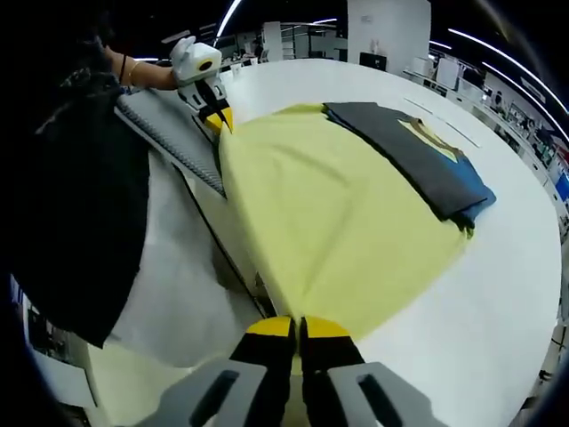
Ranking pixel 429,238 and the dark folded shirt @ 418,147 by depth, the farther comes out as the dark folded shirt @ 418,147.
Along the camera's viewing axis, pixel 446,303 is 11.0 centimetres out.
Between pixel 140,267 and pixel 428,177, the more distant from the lens is pixel 428,177.
